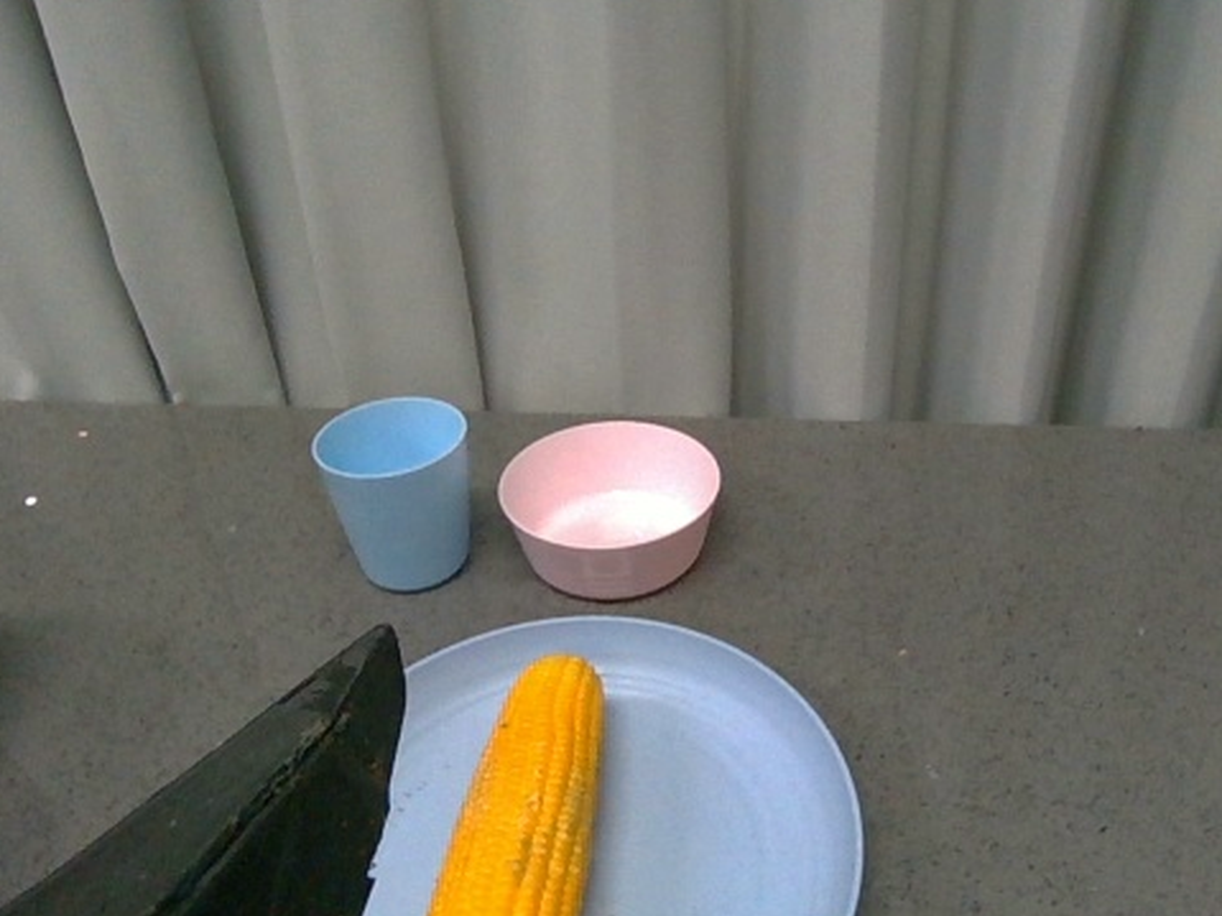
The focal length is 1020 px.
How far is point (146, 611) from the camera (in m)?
0.532
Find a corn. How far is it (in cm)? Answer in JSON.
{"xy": [503, 914], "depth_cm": 32.4}
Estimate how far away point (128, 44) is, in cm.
57.1
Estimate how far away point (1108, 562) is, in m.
0.559
